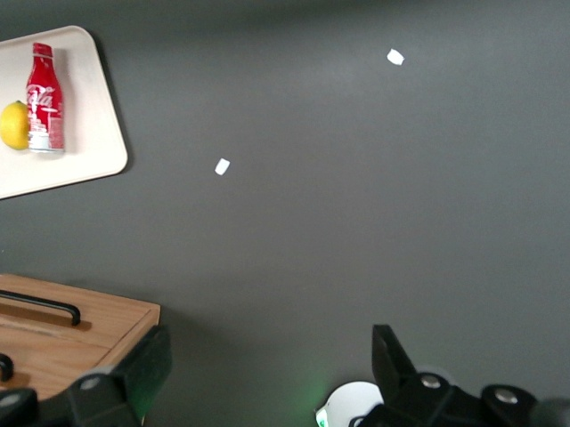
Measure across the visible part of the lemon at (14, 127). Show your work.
Physical size ≈ 8.2 cm
Edges: (14, 102), (14, 149)
Apparent size = 149 - 102 = 47 px
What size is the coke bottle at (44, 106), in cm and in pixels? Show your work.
Physical size ≈ 18.8 cm
Edges: (43, 43), (46, 151)
Apparent size = √((46 - 43)² + (151 - 43)²) = 108 px
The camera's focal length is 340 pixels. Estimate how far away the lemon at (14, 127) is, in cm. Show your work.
Depth = focal length · physical size / apparent size = 340 · 8.2 / 47 = 59.3 cm
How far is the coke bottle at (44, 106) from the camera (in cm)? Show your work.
Depth = focal length · physical size / apparent size = 340 · 18.8 / 108 = 59.2 cm
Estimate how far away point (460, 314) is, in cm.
70.8
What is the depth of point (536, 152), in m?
0.652
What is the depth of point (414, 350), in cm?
72.2
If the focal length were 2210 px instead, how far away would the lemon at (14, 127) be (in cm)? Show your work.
Depth = focal length · physical size / apparent size = 2210 · 8.2 / 47 = 385.6 cm
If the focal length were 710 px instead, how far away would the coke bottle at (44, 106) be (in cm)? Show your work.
Depth = focal length · physical size / apparent size = 710 · 18.8 / 108 = 123.6 cm
